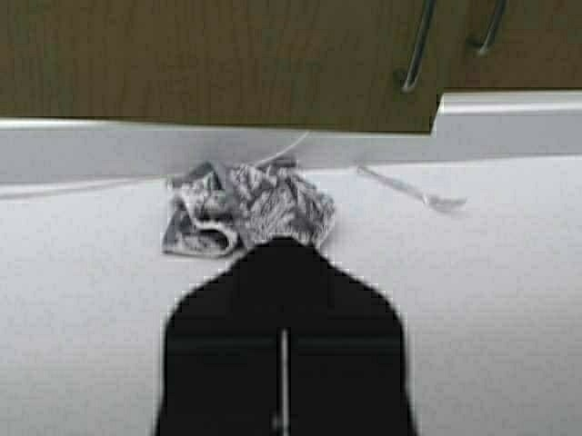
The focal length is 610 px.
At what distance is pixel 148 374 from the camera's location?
0.619 metres

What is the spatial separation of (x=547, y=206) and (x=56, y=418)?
2.332ft

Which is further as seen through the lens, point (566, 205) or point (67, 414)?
point (566, 205)

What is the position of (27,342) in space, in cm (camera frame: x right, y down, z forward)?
(-27.5, 11.3, 63.1)

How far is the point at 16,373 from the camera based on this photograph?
0.605 metres

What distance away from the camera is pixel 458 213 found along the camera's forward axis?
0.856m

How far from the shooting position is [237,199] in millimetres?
769

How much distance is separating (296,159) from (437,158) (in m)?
0.228

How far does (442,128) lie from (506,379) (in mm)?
396

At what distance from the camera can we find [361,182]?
0.885 m

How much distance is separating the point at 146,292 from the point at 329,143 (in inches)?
13.56

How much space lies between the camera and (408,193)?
0.878 m

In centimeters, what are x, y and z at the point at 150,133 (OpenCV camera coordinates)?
(-18.4, -13.3, 79.0)

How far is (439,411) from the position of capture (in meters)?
0.621

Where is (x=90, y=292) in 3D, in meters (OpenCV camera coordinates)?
(-0.228, 0.066, 0.688)

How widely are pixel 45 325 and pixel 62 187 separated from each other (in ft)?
0.755

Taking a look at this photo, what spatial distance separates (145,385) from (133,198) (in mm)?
290

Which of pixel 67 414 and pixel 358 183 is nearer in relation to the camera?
pixel 67 414

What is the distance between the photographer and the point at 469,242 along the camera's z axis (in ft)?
2.672

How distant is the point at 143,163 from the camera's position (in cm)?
82.2
